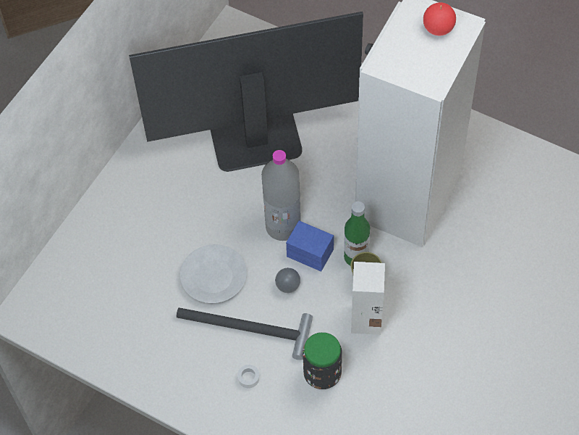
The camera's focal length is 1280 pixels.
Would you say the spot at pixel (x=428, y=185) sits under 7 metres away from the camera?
yes
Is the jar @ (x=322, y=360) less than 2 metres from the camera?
no
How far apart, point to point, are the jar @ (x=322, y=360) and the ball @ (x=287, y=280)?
I'd say 0.27 metres.
